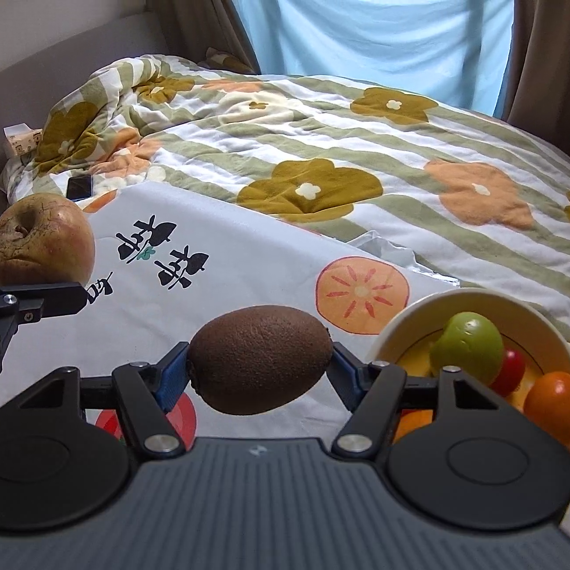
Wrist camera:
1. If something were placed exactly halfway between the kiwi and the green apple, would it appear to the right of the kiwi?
yes
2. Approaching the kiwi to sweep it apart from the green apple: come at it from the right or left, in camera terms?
right
